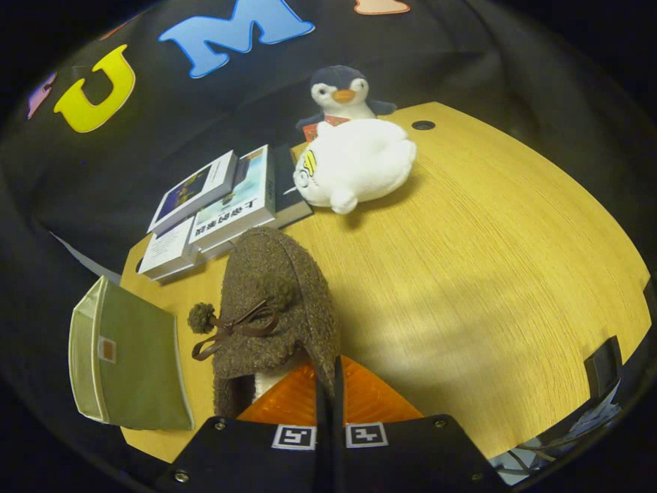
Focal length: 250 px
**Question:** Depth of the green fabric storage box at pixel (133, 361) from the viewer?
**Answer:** It's 23.1 centimeters away.

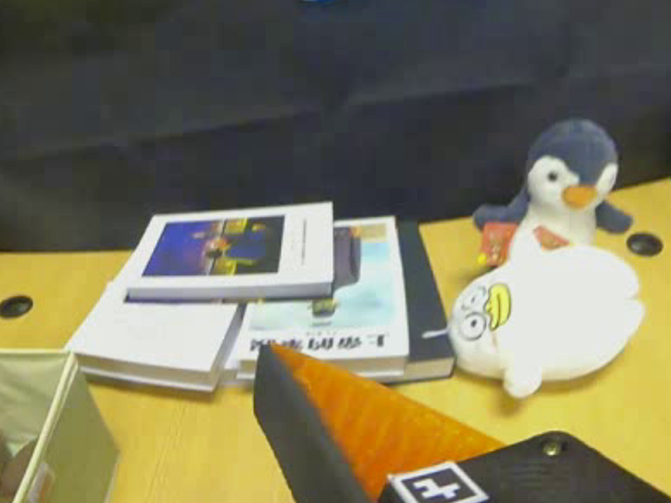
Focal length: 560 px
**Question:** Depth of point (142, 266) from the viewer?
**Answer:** It's 62.2 centimeters away.

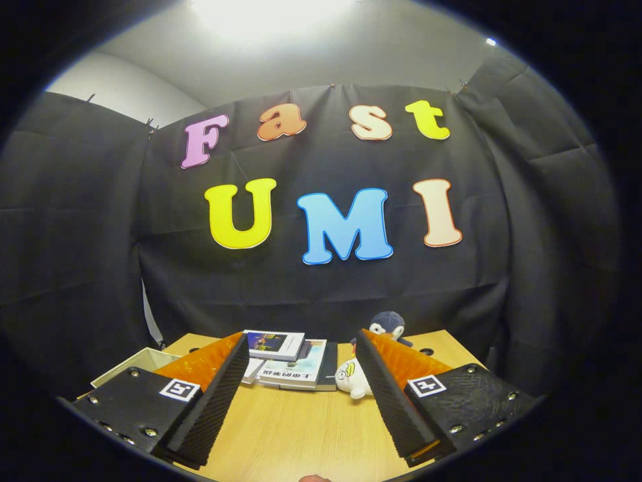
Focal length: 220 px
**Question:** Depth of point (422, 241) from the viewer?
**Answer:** It's 78.9 centimeters away.

